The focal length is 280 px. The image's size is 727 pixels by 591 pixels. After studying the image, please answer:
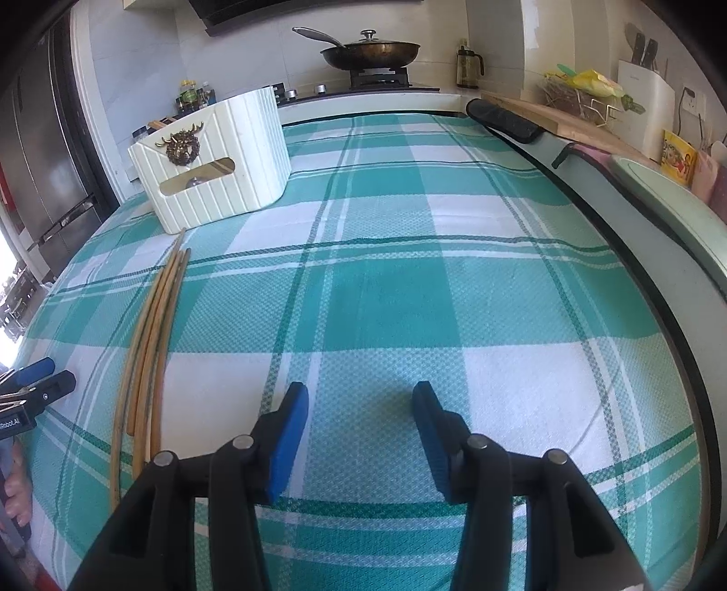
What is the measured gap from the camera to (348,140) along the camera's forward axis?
1.340 ft

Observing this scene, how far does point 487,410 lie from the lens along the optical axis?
0.12m

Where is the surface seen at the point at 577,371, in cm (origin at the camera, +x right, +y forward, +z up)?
(11.9, 11.6, -3.1)

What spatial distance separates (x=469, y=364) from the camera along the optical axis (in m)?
0.13

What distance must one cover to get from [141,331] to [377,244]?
0.20 m

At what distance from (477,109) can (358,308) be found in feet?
1.67

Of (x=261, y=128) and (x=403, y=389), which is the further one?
(x=261, y=128)

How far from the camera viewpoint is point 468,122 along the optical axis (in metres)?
0.48

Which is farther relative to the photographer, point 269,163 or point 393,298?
point 269,163

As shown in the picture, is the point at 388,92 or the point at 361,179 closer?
the point at 361,179

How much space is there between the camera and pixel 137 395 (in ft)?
0.43

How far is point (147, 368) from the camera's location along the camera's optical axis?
0.14 m

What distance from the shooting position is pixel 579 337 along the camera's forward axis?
12.9 cm

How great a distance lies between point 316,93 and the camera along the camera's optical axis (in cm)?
62.0

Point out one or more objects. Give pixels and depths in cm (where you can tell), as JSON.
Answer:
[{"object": "wooden board", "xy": [559, 118]}, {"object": "knife block", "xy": [645, 87]}, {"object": "box", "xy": [214, 159], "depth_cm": 21.5}, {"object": "lidded pan", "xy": [370, 50]}, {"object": "cloth", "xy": [409, 282], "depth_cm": 17.3}]

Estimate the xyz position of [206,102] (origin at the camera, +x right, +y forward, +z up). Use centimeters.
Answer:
(-66.4, 81.6, 92.2)

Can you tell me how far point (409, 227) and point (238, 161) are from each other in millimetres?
176

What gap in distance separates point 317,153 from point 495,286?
347mm
